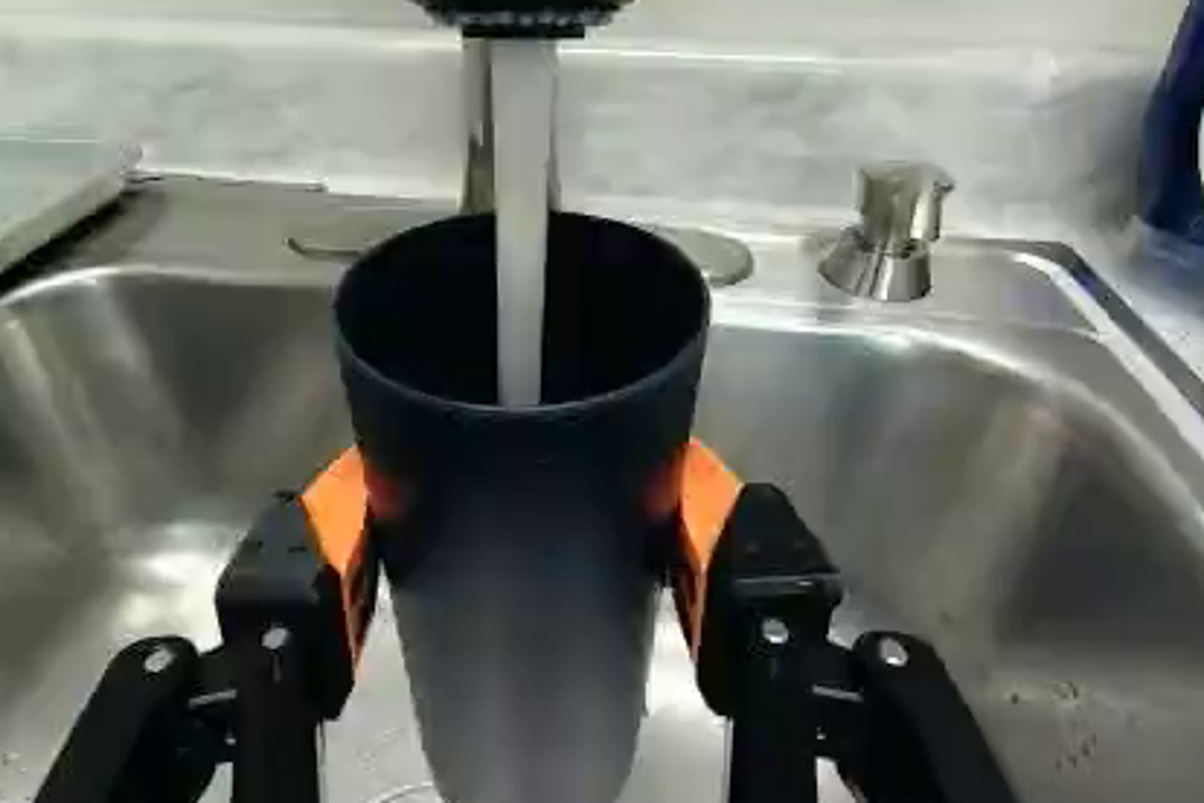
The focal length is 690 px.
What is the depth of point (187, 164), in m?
0.471
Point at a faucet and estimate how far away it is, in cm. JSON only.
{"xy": [876, 257], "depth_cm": 34.0}
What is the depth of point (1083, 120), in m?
0.372
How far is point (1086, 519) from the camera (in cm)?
26.9
